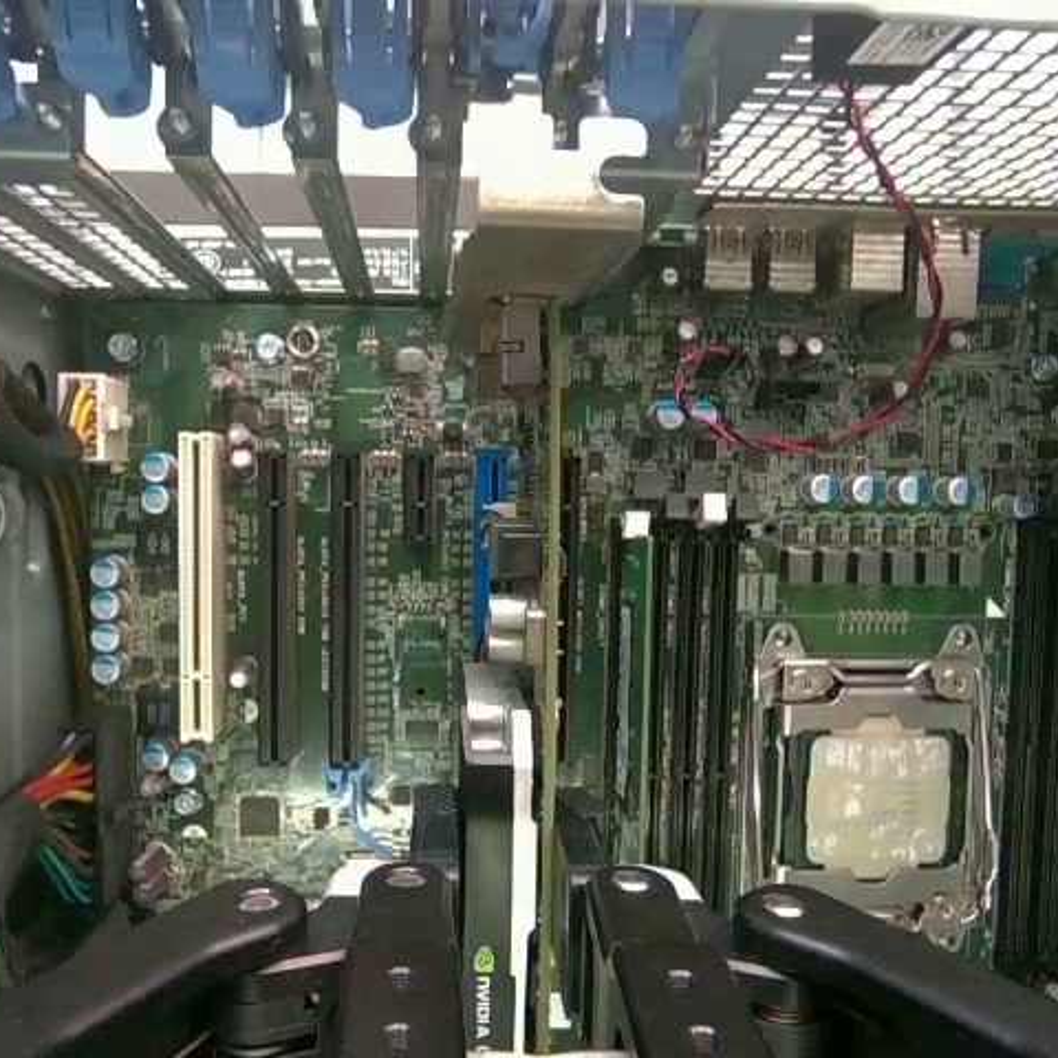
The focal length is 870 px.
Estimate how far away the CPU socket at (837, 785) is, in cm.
26.9
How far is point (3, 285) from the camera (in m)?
0.21
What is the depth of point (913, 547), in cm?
25.7
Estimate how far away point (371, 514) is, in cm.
25.1
